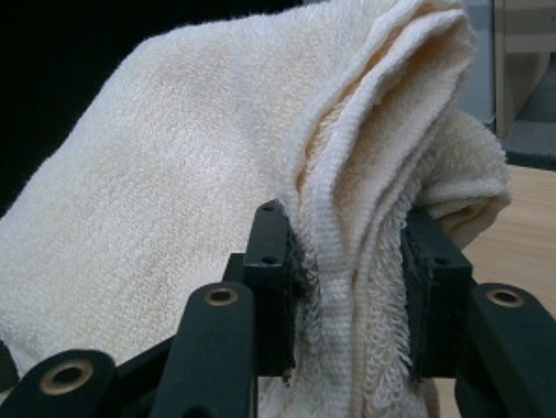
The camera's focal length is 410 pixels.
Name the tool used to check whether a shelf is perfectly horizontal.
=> A spirit level
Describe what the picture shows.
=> A black two-fingered gripper is pinching a folded, cream-coloured terry towel, with a light wooden surface visible to the right.
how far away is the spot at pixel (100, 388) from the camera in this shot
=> About 5.3 centimetres
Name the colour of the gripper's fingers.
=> Black
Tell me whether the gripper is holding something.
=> Yes, the gripper is holding something between its fingers.
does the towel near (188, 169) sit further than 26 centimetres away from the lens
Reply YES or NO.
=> NO
